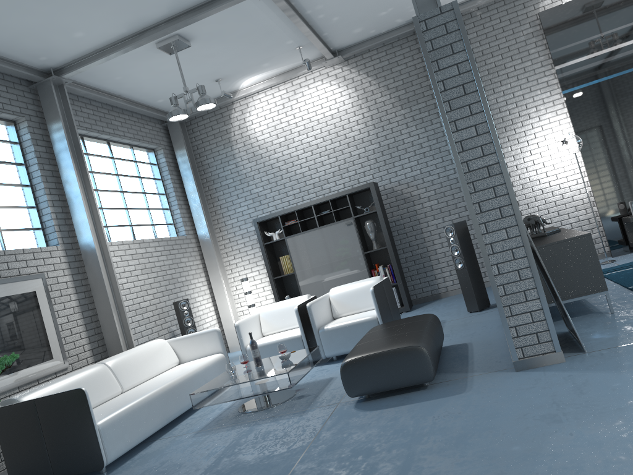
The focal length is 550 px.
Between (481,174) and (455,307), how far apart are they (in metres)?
3.68

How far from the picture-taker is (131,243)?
24.1 ft

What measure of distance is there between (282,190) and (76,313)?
12.6 ft

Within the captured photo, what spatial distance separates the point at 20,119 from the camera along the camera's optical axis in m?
6.14

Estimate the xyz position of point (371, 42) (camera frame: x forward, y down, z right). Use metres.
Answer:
(8.11, -2.89, 0.82)

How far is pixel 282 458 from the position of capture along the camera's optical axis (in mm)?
3271

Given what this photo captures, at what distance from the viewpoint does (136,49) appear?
640cm

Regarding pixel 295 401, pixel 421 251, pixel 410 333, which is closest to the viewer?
pixel 410 333

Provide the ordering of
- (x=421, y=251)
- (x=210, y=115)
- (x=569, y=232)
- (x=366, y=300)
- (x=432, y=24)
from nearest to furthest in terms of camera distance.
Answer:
(x=432, y=24), (x=569, y=232), (x=366, y=300), (x=421, y=251), (x=210, y=115)

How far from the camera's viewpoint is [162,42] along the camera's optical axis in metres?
6.34

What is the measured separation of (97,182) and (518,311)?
577 cm

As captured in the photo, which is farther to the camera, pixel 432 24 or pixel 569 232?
pixel 569 232

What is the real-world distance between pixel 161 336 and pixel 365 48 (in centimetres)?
506

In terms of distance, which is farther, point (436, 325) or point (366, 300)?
point (366, 300)

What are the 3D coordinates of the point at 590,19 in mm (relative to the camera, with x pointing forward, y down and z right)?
(7360, -2926, 3681)

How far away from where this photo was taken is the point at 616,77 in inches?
288

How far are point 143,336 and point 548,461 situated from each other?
5694 millimetres

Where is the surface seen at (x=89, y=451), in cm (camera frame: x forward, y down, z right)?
(396, 155, -163)

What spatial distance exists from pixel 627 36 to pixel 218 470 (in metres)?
7.35

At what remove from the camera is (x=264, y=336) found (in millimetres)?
6531

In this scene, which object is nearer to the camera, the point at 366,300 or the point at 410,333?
the point at 410,333

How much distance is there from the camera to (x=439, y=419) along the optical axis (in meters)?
3.18

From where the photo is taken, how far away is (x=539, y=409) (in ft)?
9.53
